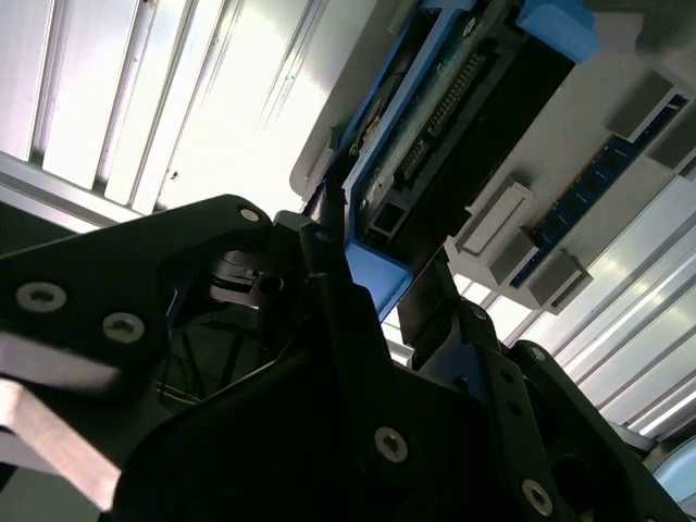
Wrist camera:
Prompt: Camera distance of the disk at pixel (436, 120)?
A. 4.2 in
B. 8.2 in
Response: A. 4.2 in

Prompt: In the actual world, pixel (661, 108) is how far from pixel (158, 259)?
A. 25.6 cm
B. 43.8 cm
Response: A. 25.6 cm

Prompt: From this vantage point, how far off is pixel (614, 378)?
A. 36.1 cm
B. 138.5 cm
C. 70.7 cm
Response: A. 36.1 cm

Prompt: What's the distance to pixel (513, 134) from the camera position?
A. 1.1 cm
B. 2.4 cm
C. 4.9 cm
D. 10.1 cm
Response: D. 10.1 cm

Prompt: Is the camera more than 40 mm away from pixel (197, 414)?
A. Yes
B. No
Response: A. Yes

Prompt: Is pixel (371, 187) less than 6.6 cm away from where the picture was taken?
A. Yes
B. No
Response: B. No

